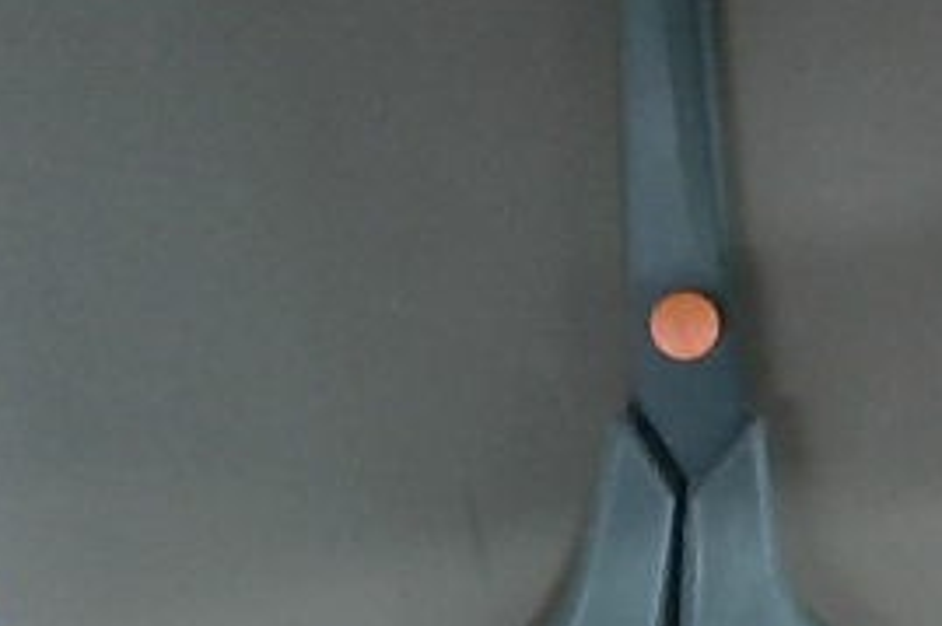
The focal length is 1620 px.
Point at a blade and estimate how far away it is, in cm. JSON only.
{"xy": [670, 43], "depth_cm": 23.2}
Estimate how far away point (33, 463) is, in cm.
25.6
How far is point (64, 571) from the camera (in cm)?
26.1
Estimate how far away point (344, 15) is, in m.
0.234
